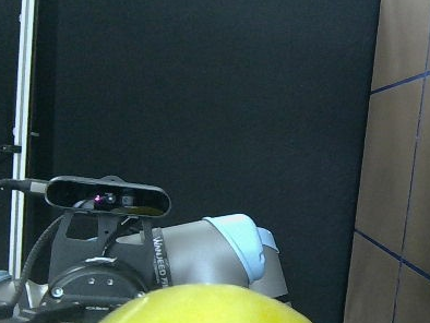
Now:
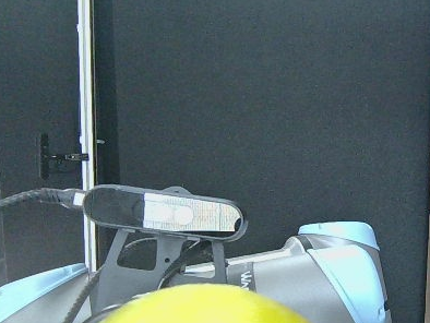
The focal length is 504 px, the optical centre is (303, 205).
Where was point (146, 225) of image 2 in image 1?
moved
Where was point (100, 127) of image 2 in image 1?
[36, 120]
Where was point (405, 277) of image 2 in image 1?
[327, 288]
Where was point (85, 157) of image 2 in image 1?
[18, 149]
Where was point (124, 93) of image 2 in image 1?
[64, 88]
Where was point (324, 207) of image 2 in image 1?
[256, 218]
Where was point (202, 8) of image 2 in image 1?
[151, 13]
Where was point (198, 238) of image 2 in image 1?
moved
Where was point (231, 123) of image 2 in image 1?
[172, 129]
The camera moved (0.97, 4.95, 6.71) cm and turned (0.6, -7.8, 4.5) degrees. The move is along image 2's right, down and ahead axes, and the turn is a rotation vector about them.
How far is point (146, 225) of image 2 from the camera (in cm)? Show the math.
Same point in image 1: it moved, so can't triangulate
Depth by eye ≈ 29.2 cm
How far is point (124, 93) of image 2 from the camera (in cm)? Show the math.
Same point in image 1: (64, 88)
Lens distortion: small
With the camera's turn undone = (64, 88) rotated by (-0.6, 7.8, -4.5) degrees = (136, 115)
Disparity in y = 115 - 93 = 22 px
Pixels from centre = 115 - 205 = -90 px
Depth = (focal length · move down - pixels from centre · move ahead) / disparity = (504 · 4.95 - (-90) · 6.71) / 22 = (2494.8 - (-603.9)) / 22 = 3098.7 / 22 = 140.8 cm
